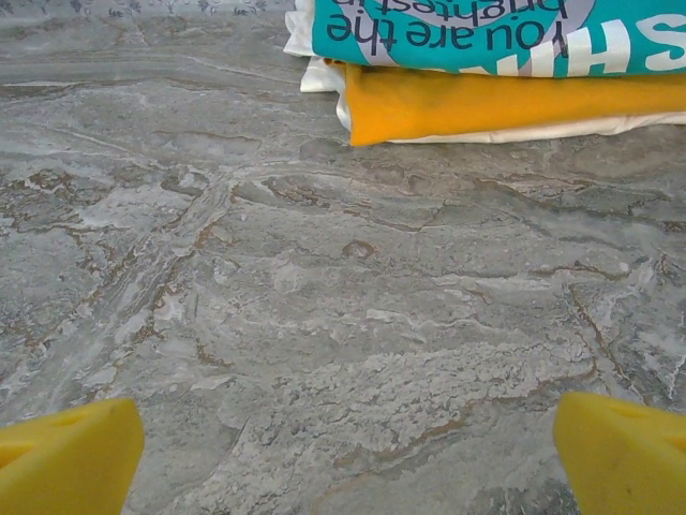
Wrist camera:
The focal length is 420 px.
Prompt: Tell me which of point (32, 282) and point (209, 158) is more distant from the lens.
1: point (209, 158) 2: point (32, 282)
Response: 1: point (209, 158)

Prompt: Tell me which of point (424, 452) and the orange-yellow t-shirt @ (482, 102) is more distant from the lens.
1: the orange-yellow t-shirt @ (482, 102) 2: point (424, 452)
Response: 1: the orange-yellow t-shirt @ (482, 102)

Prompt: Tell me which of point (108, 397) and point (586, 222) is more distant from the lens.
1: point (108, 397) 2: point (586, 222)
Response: 2: point (586, 222)

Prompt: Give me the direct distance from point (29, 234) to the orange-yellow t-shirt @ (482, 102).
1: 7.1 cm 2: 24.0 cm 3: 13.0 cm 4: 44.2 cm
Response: 2: 24.0 cm

